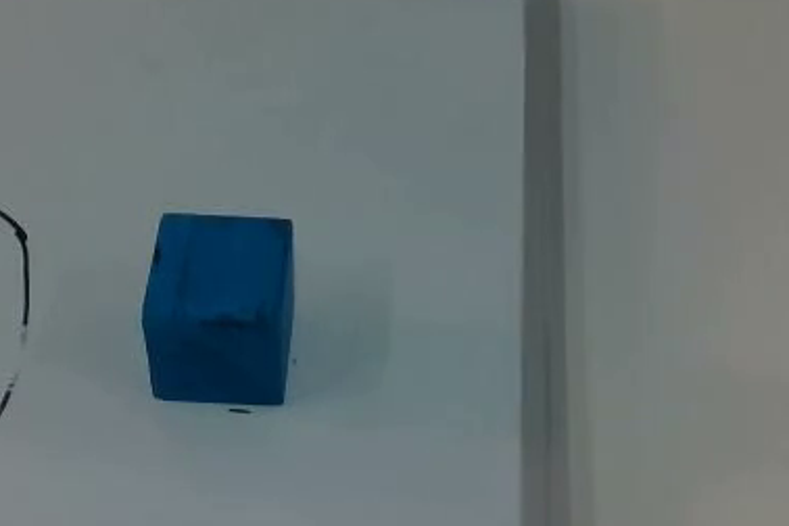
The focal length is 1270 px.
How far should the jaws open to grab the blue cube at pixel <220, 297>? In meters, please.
0.052 m
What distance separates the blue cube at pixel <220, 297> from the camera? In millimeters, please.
445 mm
